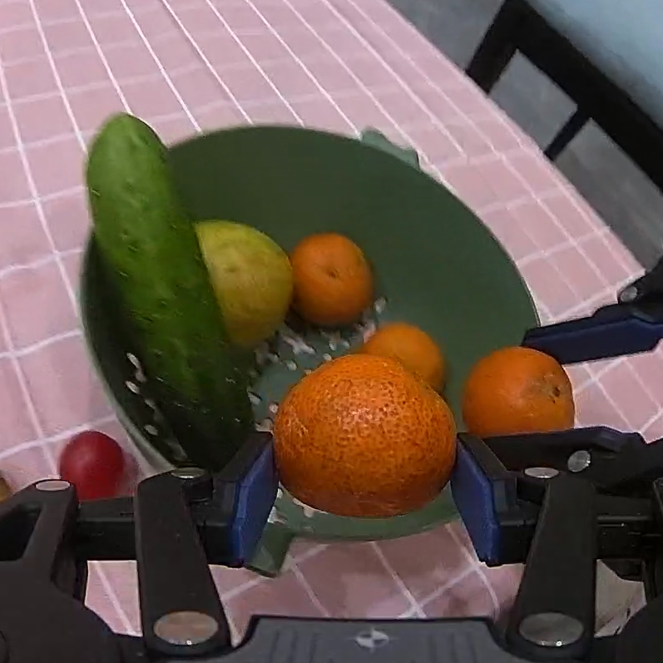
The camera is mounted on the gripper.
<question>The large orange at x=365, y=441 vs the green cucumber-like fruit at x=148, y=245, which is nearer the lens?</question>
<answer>large orange</answer>
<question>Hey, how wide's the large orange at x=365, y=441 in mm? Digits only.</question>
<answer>44</answer>
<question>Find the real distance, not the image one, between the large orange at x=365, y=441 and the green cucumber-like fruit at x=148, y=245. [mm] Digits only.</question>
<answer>115</answer>
